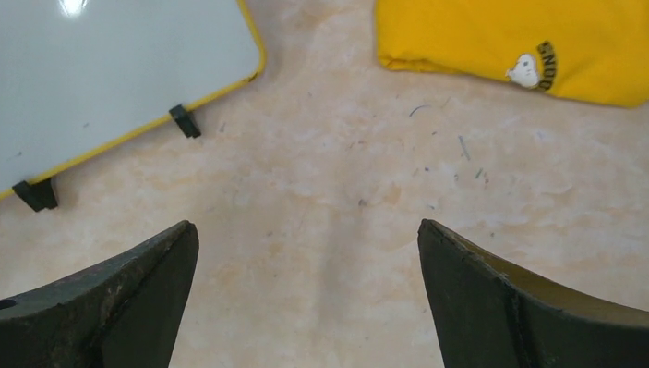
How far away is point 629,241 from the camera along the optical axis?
1.045ft

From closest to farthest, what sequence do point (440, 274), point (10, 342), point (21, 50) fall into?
point (10, 342), point (440, 274), point (21, 50)

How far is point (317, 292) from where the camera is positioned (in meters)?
0.34

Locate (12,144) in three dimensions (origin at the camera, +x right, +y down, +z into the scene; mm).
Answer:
(-272, -34, 340)

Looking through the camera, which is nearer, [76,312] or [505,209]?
[76,312]

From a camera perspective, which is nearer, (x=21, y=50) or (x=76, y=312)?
(x=76, y=312)

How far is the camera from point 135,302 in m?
0.10

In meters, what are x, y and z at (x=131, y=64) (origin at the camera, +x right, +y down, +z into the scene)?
(-0.164, -0.102, 0.332)

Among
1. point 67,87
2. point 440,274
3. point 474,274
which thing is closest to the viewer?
point 474,274

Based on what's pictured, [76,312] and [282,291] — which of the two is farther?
[282,291]

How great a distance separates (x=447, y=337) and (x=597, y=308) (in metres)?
0.05

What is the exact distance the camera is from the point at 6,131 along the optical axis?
333 mm

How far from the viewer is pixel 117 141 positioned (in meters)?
0.36

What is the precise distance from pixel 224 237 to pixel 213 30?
180 millimetres

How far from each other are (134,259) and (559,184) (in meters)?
0.34

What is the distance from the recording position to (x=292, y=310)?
0.33m

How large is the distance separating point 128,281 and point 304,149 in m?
0.28

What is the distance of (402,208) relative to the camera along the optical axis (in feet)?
1.14

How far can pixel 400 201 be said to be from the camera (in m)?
0.35

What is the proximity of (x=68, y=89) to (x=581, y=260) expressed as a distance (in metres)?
0.44

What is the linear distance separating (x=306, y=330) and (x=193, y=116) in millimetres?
231

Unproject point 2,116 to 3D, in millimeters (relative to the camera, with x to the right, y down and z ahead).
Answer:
(-270, -57, 325)

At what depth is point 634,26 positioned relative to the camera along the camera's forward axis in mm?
317
